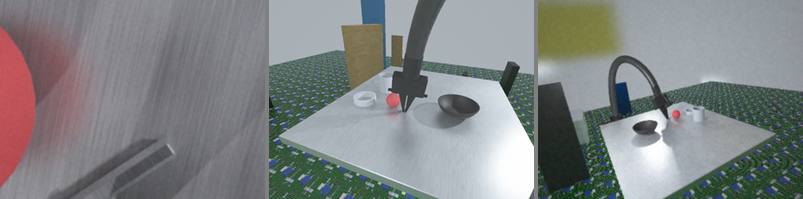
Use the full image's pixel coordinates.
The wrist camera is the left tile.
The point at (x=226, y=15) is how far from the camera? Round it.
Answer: 0.10 meters
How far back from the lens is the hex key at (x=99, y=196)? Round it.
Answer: 0.10 meters
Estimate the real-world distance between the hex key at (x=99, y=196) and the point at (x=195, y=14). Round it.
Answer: 0.06 meters
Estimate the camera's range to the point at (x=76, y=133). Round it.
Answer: 0.11 meters
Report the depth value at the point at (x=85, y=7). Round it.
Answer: 0.11 meters
